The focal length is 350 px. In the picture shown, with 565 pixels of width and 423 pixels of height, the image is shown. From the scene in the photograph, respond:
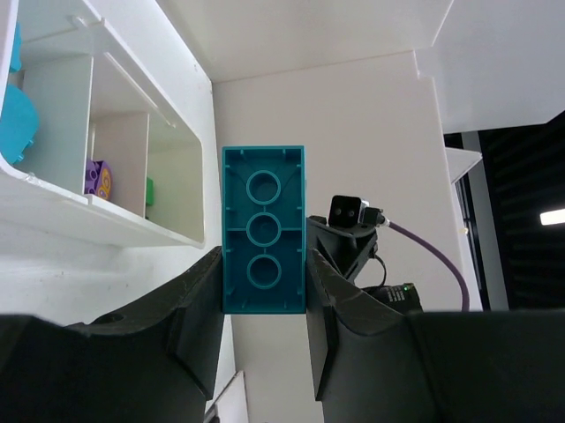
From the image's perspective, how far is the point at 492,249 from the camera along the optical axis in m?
3.429

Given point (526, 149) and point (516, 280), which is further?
point (516, 280)

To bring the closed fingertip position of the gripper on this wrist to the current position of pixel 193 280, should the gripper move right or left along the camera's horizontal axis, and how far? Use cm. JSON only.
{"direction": "left", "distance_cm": 2.1}

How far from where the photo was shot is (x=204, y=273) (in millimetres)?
108

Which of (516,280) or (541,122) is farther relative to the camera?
(516,280)

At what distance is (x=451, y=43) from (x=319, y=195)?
50.7 cm

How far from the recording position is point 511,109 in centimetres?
125.4

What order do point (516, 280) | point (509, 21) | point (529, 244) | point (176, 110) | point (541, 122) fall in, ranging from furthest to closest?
point (516, 280) > point (529, 244) > point (541, 122) > point (509, 21) > point (176, 110)

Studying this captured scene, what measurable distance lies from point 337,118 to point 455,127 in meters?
0.785

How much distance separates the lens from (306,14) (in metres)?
0.683

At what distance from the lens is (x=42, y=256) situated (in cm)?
28.5

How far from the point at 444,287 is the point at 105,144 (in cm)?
72.8

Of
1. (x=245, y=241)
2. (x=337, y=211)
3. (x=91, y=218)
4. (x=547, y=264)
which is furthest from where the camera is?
(x=547, y=264)

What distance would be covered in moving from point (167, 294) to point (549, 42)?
117.2 cm

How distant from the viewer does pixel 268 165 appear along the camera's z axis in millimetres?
141

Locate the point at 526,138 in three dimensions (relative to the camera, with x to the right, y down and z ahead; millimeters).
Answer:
(2113, -678, 2978)

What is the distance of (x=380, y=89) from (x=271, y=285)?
2.696 feet

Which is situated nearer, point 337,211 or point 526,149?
point 337,211

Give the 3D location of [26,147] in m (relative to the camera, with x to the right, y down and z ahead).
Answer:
(-0.180, -0.048, 0.238)

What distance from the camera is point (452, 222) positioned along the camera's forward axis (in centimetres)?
78.8

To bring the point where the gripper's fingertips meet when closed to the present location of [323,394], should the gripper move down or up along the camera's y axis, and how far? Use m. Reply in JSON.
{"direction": "down", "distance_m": 0.028}

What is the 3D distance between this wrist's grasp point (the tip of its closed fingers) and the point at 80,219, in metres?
0.177

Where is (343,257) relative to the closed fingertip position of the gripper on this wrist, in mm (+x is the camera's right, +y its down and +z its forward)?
(63, 24, 185)

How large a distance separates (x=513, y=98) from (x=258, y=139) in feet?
3.039

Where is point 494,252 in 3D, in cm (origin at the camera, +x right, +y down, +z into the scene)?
(210.4, 36.1, 342.2)

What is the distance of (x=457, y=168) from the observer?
1.549 meters

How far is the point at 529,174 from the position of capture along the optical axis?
2.972 meters
